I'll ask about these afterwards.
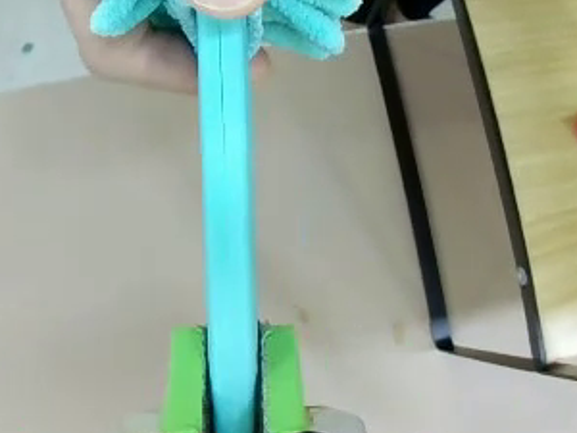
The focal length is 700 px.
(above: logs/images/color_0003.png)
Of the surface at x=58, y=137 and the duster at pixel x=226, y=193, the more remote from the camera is the surface at x=58, y=137.
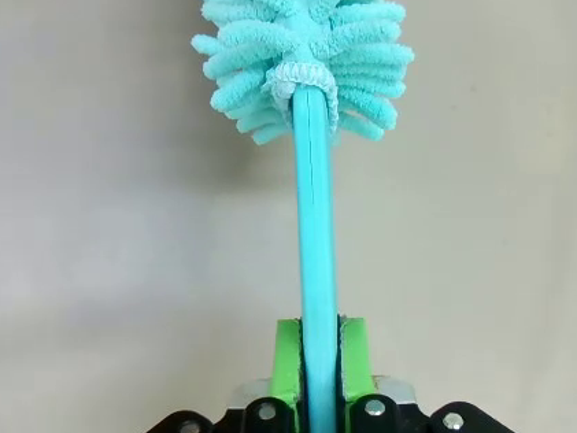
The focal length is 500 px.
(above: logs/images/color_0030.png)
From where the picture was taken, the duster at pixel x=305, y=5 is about 5.1 inches away.
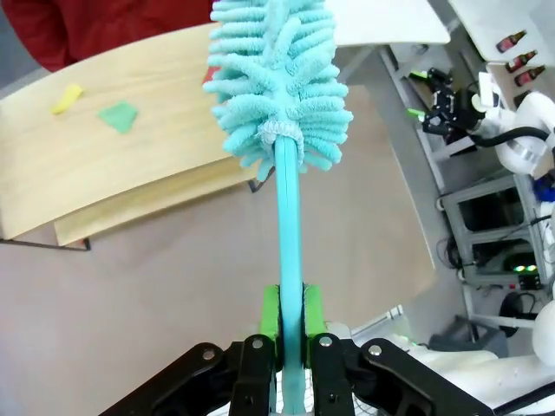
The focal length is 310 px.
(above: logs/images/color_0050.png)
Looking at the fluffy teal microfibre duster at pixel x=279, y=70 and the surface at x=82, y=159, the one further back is the surface at x=82, y=159.
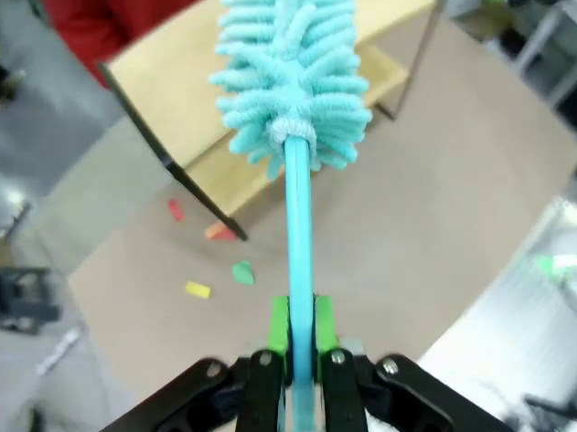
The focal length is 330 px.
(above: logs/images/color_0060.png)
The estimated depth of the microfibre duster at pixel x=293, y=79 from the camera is 4.9 inches.
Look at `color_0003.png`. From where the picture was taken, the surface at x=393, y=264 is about 16.5 inches away.
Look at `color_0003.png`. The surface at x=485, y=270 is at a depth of 16.6 inches.
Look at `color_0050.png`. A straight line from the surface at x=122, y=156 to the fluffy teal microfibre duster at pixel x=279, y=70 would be 10.7 inches long.
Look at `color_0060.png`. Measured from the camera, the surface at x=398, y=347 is 21.8 inches away.
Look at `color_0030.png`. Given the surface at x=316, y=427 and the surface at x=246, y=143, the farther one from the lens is the surface at x=246, y=143.
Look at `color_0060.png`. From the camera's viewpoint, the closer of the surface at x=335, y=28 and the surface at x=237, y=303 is the surface at x=335, y=28.
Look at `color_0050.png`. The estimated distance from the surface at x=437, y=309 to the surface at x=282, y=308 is 81.4 inches.
